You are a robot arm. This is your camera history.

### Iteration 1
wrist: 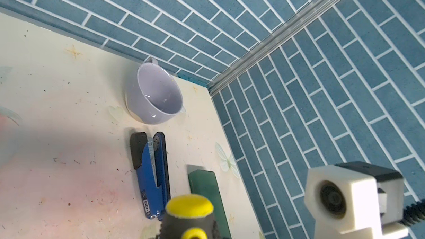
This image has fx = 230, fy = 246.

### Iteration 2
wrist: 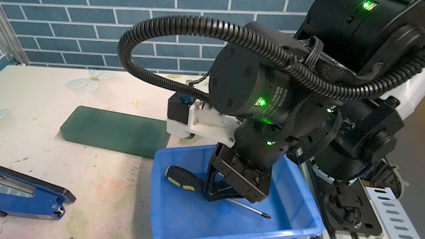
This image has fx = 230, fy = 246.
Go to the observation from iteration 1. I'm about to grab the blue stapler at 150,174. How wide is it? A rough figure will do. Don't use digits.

Five centimetres.

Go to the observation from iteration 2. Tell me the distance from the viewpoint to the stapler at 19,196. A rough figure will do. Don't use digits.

Thirty-three centimetres.

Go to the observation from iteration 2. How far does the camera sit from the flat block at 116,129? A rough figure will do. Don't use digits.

Forty-two centimetres.

